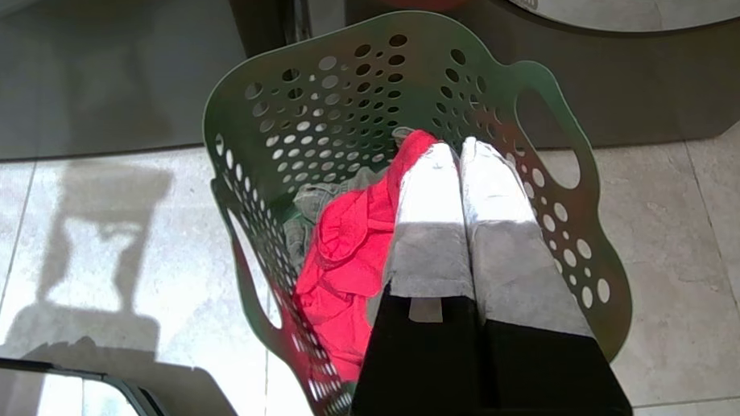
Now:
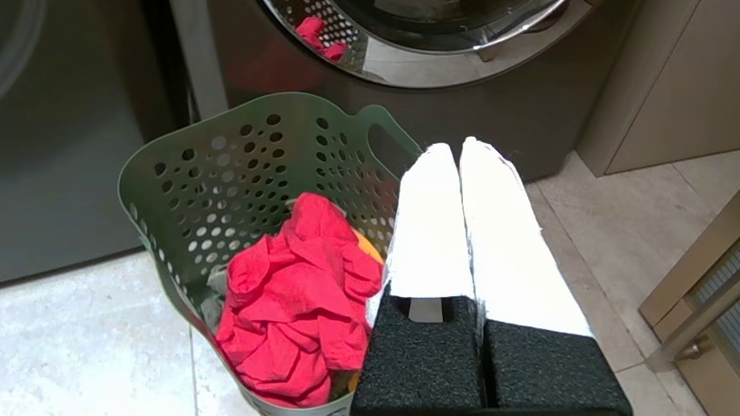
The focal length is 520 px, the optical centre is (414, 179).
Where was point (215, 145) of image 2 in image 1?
[323, 65]
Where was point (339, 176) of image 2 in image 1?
[462, 119]
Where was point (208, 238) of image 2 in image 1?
[300, 159]
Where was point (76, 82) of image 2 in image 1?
out of view
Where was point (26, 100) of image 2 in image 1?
out of view
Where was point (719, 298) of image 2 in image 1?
out of view
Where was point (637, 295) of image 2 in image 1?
out of view
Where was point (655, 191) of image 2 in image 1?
out of view
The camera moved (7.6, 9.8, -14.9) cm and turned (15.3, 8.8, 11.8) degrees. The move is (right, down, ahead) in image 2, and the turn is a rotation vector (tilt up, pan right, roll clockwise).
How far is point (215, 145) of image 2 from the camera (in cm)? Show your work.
Match in image 1: (323, 65)
Lens distortion: small
With the camera's turn undone = (323, 65) rotated by (-15.3, -8.8, -11.8) degrees = (232, 233)
Parallax in y = 233 - 145 = 88 px
Pixels from centre = 233 - 179 = 54 px
Depth = (focal length * move down - pixels from centre * move ahead) / parallax = (520 * 9.8 - 54 * (-14.9)) / 88 = (5096 - (-804.6)) / 88 = 5900.6 / 88 = 67.1 cm
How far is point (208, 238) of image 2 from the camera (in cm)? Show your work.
Match in image 1: (300, 159)
Lens distortion: small
With the camera's turn undone = (300, 159) rotated by (-15.3, -8.8, -11.8) degrees = (221, 337)
Parallax in y = 337 - 238 = 99 px
Pixels from centre = 337 - 179 = 158 px
Depth = (focal length * move down - pixels from centre * move ahead) / parallax = (520 * 9.8 - 158 * (-14.9)) / 99 = (5096 - (-2354.2)) / 99 = 7450.2 / 99 = 75.3 cm
